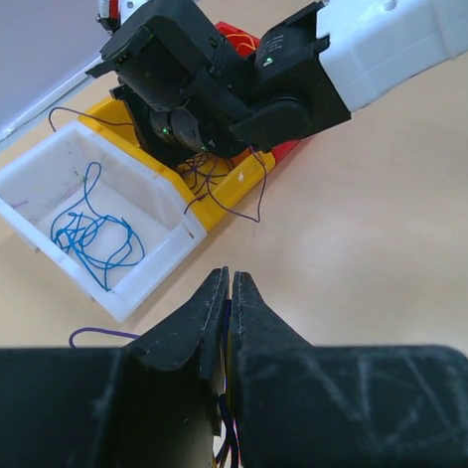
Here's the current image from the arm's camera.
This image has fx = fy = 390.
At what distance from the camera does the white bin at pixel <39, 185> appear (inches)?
Roughly 15.8 inches.
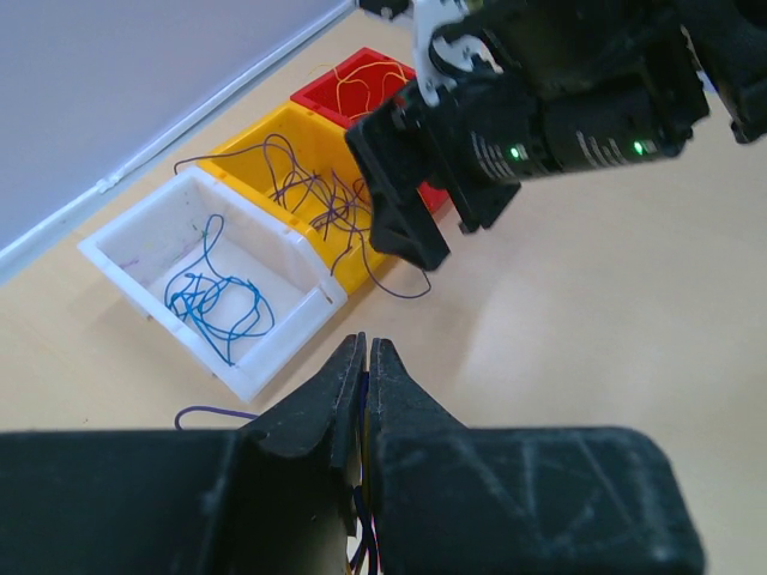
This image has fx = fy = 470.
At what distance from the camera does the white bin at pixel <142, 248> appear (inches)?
Roughly 16.1 inches.
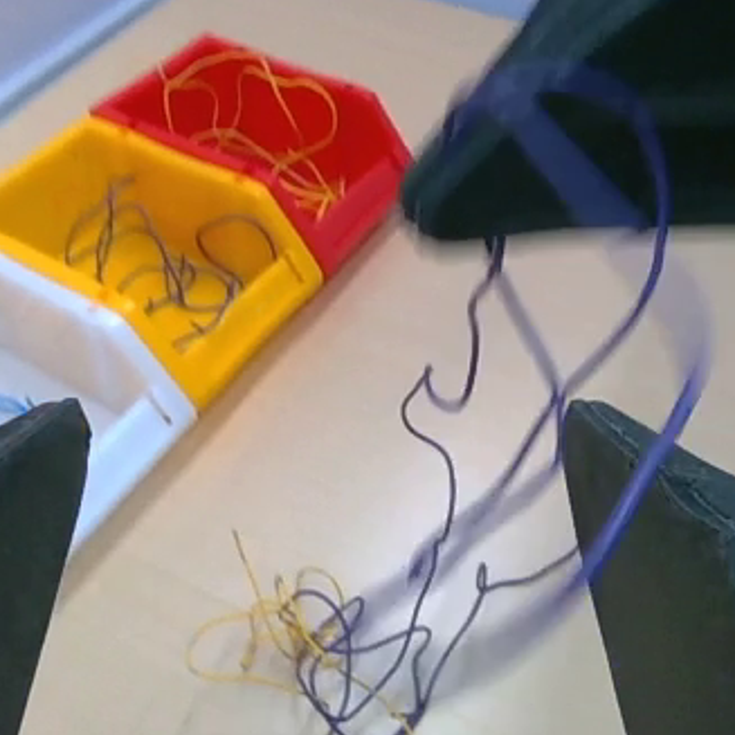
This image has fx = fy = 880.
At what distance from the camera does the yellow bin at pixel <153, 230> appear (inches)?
Roughly 22.4 inches.
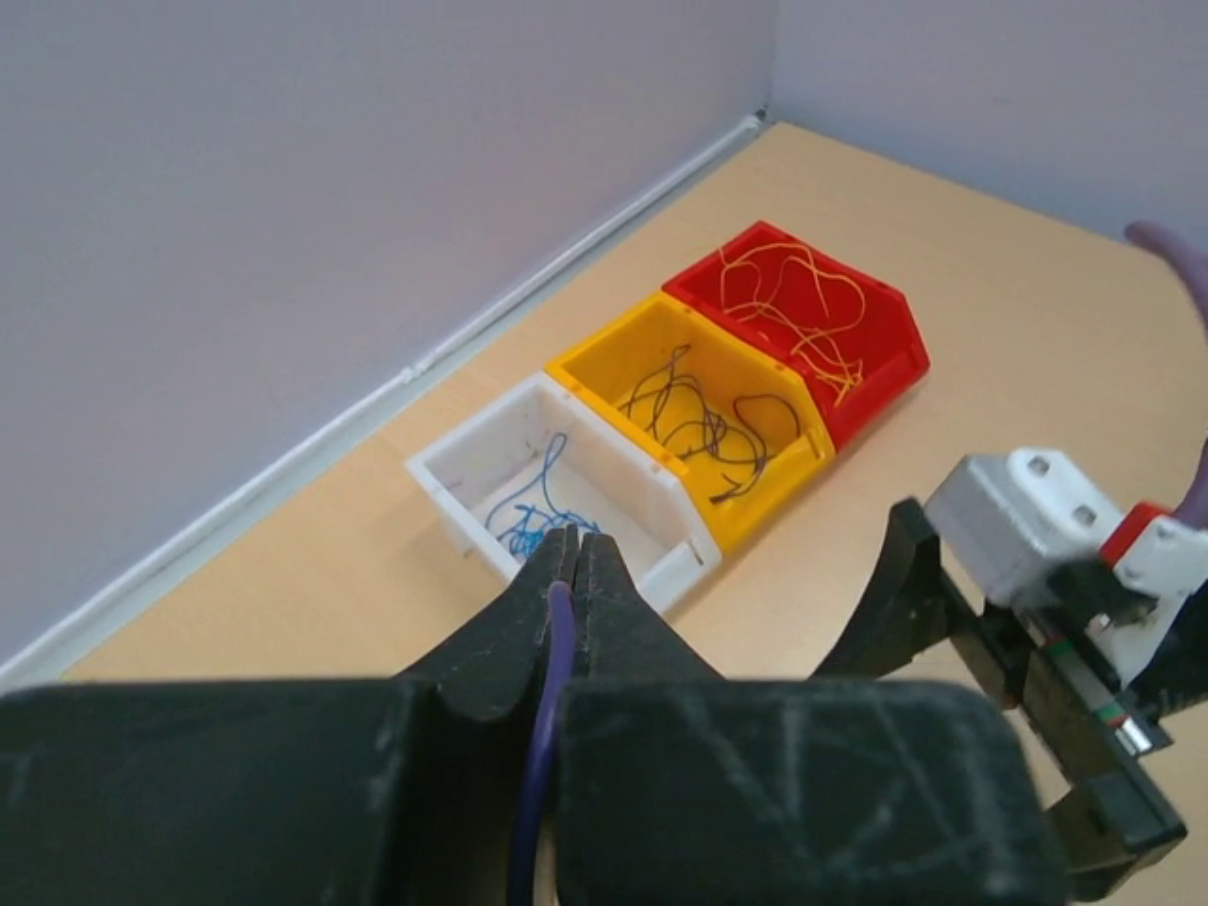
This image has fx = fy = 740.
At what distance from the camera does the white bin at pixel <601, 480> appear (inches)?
Roughly 21.2 inches.
